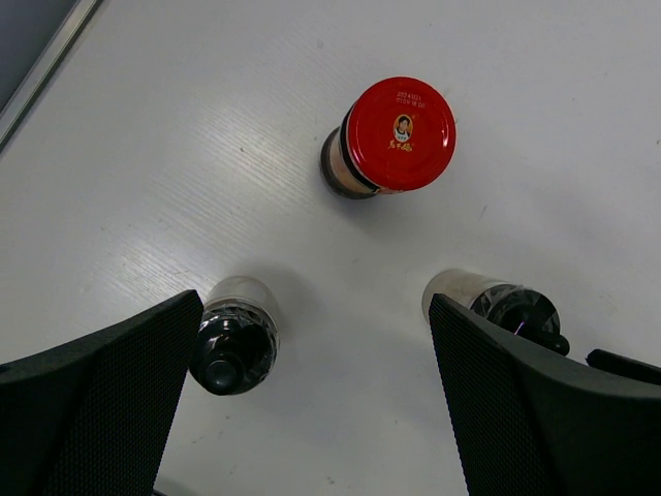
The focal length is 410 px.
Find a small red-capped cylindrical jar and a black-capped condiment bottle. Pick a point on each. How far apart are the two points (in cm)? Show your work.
Small red-capped cylindrical jar: at (394, 142), depth ≈ 23.3 cm
Black-capped condiment bottle: at (238, 343), depth ≈ 23.8 cm
Offset in the image plane ≈ 14.9 cm
Depth offset = 23.8 − 23.3 = 0.5 cm
Straight-line distance = √(offset in the image plane² + depth offset²) = √(14.9² + 0.5²) = 14.9 cm
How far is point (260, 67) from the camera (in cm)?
34.5
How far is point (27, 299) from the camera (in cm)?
33.0
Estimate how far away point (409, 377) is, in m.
0.388
